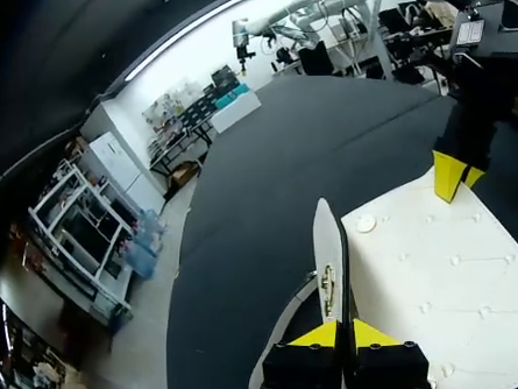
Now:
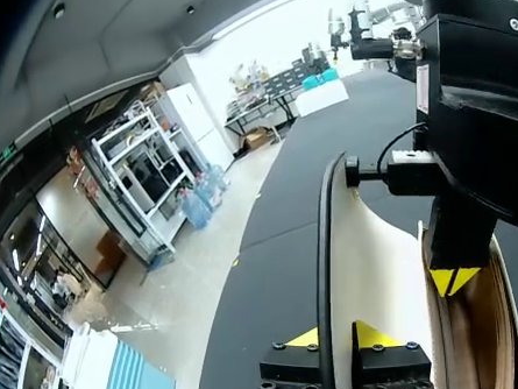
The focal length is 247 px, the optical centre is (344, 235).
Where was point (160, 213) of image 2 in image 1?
[107, 272]
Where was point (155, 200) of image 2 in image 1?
[99, 260]
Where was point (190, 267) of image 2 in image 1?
[150, 320]
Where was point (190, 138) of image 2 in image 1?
[119, 188]
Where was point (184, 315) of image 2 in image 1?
[157, 367]
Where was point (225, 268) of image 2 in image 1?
hidden
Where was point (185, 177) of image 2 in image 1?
[122, 229]
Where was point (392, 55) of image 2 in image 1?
moved
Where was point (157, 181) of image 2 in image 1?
[97, 239]
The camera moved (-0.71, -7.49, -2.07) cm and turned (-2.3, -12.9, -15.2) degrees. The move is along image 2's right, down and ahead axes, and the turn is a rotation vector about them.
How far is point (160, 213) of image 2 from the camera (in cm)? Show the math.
In image 1: (107, 272)
Lens distortion: too large to triangulate
Depth by eye ≈ 279.5 cm
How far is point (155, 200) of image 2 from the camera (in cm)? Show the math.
In image 1: (99, 260)
Lens distortion: too large to triangulate
Depth by eye ≈ 267.1 cm
